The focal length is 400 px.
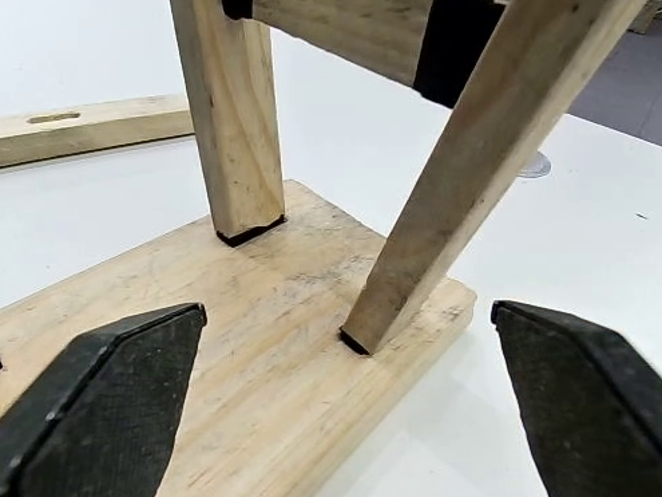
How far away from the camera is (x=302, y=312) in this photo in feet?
0.592

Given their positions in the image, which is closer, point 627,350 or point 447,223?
point 627,350

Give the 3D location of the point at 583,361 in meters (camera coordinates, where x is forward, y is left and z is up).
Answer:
(0.062, -0.041, -0.018)

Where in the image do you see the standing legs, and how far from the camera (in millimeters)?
(238, 103), 185 millimeters

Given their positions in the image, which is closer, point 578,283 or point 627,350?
point 627,350

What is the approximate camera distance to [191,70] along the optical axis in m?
0.177

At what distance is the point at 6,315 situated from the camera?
0.177 metres

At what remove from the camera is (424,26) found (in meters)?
0.122

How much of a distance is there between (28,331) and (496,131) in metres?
0.189

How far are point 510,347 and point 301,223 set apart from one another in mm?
154

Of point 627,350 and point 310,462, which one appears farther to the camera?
point 310,462

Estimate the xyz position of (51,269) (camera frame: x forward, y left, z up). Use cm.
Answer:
(22.4, 14.7, -1.2)

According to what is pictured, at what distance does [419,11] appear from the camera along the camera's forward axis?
0.399ft

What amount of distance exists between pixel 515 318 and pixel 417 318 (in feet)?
0.309

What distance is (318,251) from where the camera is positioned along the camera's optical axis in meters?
0.211

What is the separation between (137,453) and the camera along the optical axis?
2.70 inches

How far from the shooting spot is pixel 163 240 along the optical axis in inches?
8.44

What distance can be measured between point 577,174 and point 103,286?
338 millimetres
